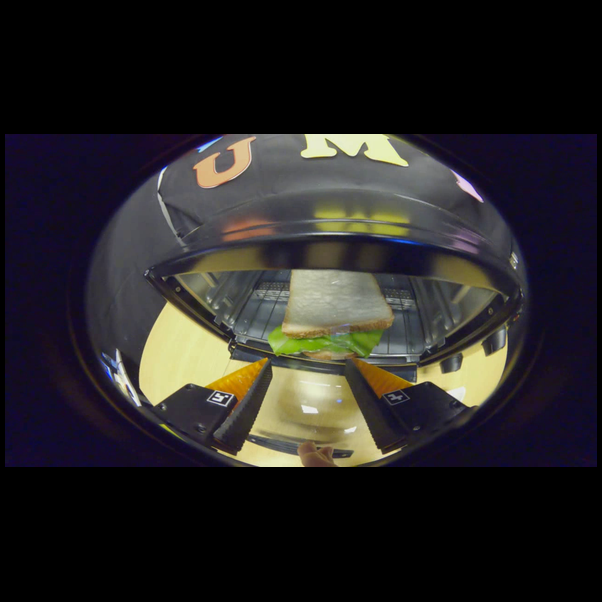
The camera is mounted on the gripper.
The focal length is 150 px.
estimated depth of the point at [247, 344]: 20 centimetres
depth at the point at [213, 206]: 33 centimetres
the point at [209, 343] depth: 23 centimetres
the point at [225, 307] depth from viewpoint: 18 centimetres
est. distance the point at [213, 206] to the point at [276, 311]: 49 centimetres
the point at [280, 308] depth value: 22 centimetres
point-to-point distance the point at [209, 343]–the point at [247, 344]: 10 centimetres
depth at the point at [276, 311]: 21 centimetres
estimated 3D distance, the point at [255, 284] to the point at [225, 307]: 7 centimetres
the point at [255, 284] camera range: 22 centimetres
